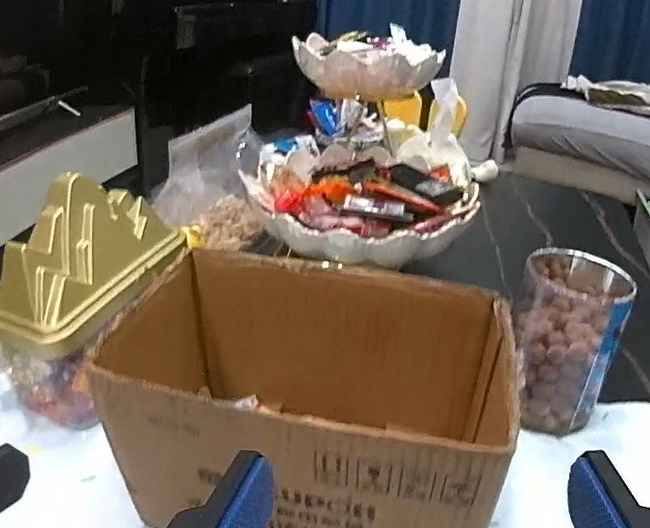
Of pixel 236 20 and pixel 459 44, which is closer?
pixel 236 20

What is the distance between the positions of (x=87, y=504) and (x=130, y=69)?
1689 millimetres

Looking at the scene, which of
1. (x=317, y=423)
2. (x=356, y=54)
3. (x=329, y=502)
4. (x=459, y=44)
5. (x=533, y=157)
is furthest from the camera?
(x=459, y=44)

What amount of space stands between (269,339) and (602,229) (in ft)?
2.257

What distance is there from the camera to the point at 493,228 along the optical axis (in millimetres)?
806

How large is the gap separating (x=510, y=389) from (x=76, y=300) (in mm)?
339

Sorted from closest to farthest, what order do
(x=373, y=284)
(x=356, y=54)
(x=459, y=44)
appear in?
(x=373, y=284)
(x=356, y=54)
(x=459, y=44)

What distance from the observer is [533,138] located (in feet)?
5.828

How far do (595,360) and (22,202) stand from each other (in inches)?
57.70

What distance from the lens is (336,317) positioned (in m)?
0.378

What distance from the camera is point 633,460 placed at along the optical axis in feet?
1.223

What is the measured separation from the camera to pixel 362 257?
536 mm

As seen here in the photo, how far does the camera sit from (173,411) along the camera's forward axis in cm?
25.5

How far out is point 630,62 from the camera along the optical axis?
7.047 ft

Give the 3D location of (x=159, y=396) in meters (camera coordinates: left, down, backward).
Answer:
(0.086, 0.065, -0.253)

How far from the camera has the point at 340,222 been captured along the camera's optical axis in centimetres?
56.4

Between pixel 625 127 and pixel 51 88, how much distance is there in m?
2.085

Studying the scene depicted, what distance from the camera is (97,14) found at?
64.03 inches

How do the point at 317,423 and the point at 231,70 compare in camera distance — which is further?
the point at 231,70

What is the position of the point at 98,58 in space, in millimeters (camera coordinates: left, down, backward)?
(871, -770, -1729)

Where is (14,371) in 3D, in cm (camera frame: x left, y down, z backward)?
(29.4, 8.9, -41.9)

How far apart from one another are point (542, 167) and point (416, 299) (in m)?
1.676

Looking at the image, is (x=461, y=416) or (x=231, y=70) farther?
(x=231, y=70)
